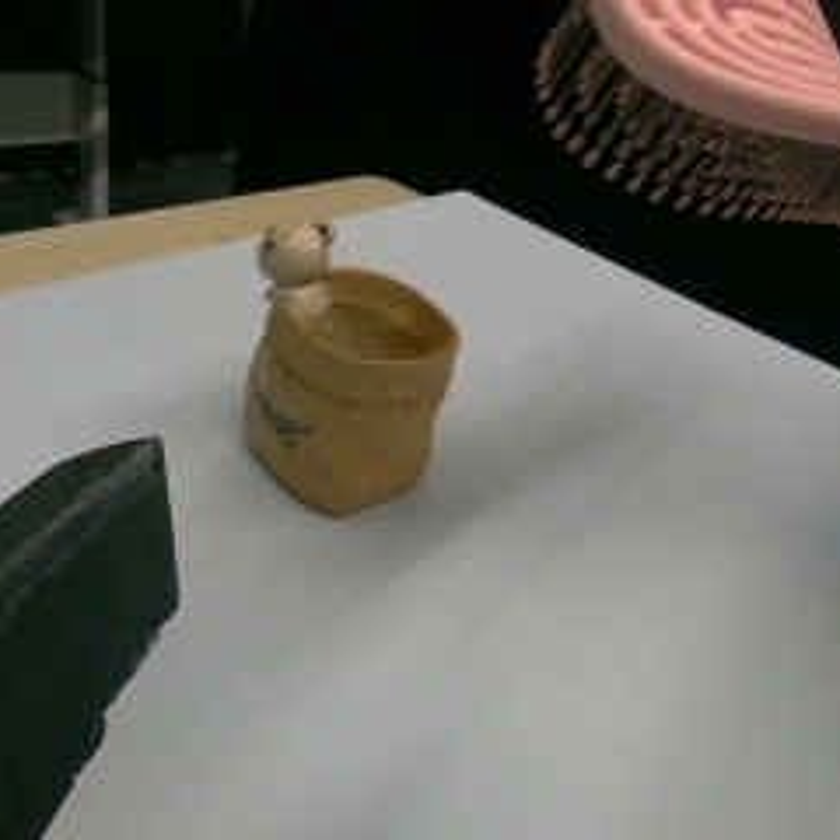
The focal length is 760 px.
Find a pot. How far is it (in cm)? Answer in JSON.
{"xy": [348, 407], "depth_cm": 28.4}
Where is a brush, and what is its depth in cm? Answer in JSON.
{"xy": [750, 106], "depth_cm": 13.9}
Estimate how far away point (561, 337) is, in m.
0.503
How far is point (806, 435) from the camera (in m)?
0.482
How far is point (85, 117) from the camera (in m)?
1.665
